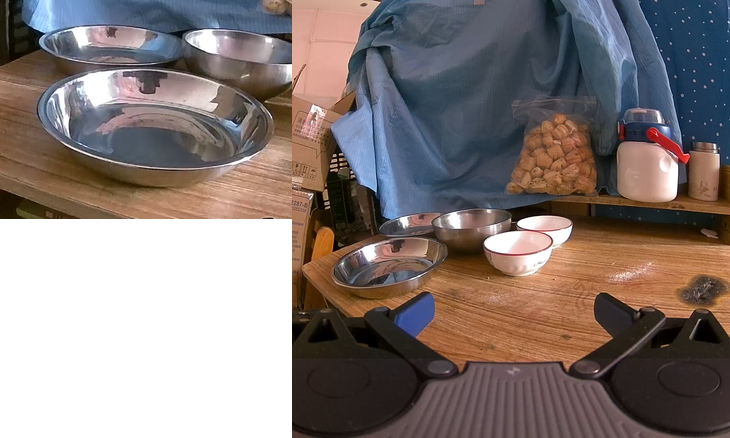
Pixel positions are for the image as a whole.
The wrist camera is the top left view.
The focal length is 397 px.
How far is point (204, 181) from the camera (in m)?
0.239
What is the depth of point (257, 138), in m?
0.251
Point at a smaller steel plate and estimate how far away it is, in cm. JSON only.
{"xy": [109, 46], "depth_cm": 45.3}
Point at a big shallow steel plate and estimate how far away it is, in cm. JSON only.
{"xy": [154, 125], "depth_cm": 30.1}
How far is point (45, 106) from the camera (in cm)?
26.8
